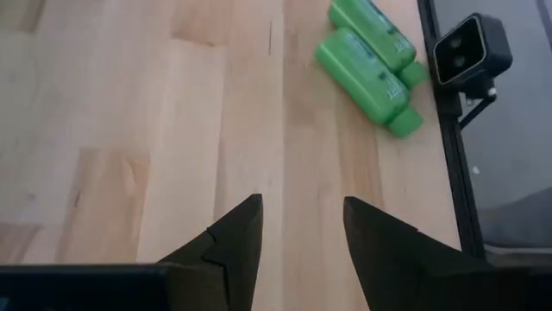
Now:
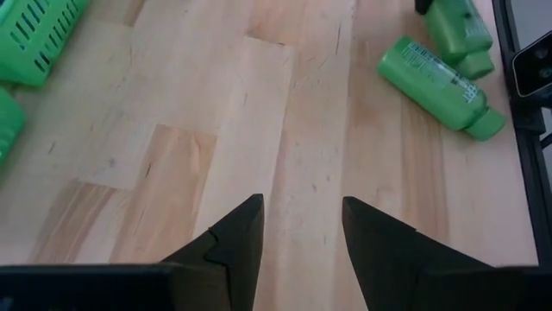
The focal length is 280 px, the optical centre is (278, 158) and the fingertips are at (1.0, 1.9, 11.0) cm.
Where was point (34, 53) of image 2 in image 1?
out of view
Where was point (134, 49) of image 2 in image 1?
[41, 60]
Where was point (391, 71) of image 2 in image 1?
[329, 59]
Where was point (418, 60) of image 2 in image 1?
[353, 50]
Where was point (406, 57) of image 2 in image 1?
[343, 46]
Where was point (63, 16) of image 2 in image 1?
out of view
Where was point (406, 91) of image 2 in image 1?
[341, 82]
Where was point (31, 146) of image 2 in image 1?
out of view
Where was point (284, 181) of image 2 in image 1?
[225, 191]
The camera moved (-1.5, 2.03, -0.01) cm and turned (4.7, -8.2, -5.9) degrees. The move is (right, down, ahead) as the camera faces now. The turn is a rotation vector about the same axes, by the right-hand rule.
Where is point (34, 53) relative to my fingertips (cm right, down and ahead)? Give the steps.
In image 1: out of view, so can't triangulate
Depth ≈ 17.6 cm
Right of the camera ≈ -15.5 cm
Down from the camera ≈ -6.7 cm
From the fingertips = (right, down, depth) - fingertips = (-15.5, -6.7, 17.6) - (1.0, 1.9, 11.0) = (-16.5, -8.6, 6.6) cm
Between the fingers? no
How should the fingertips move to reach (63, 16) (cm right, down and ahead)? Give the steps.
In image 1: out of view, so can't triangulate
Depth ≈ 19.5 cm
Right of the camera ≈ -15.2 cm
Down from the camera ≈ -10.0 cm
From the fingertips = (right, down, depth) - fingertips = (-15.2, -10.0, 19.5) - (1.0, 1.9, 11.0) = (-16.2, -11.9, 8.5) cm
Between the fingers? no
